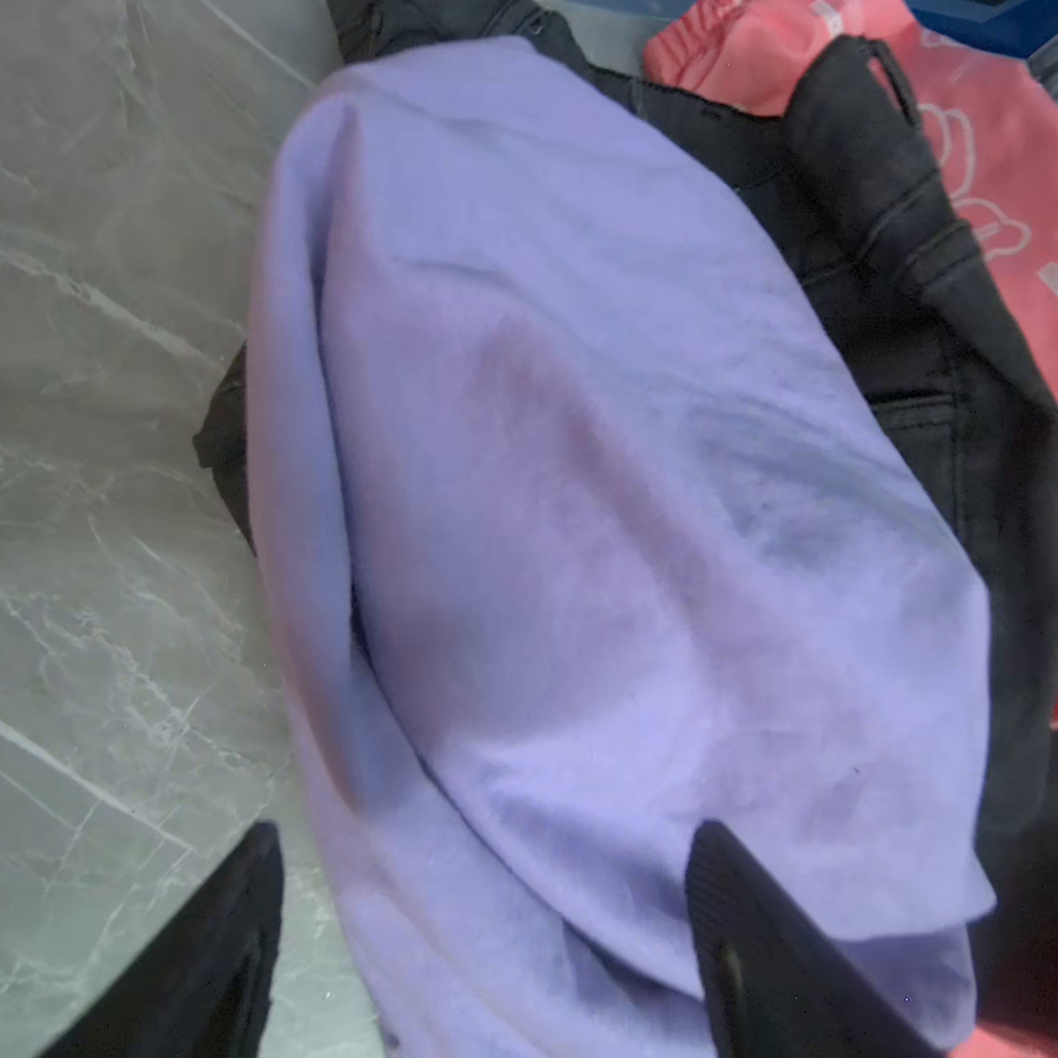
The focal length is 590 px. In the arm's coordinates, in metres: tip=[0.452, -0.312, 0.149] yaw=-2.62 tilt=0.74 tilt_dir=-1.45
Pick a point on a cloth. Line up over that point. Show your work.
Cloth: pixel (579, 459)
Where the gripper would land: (426, 804)
Error right in the image ≈ 0.029 m
Error up in the image ≈ 0.070 m
Image right, in the arm's axes = (cos(yaw), sin(yaw)) = (cos(-2.62), sin(-2.62)) = (-0.867, -0.498)
Image up, in the arm's axes = (-sin(yaw), cos(yaw)) = (0.498, -0.867)
Move = error right × image right + error up × image up = 0.029 × (-0.867, -0.498) + 0.070 × (0.498, -0.867) = (0.010, -0.075) m
Target = tip + move = (0.452, -0.312) + (0.010, -0.075) = (0.462, -0.387) m
Length of the move = √(0.010² + (-0.075)²) = 0.076 m
Lined up already (within 0.02 m)? 0.076 ≥ 0.02, so no
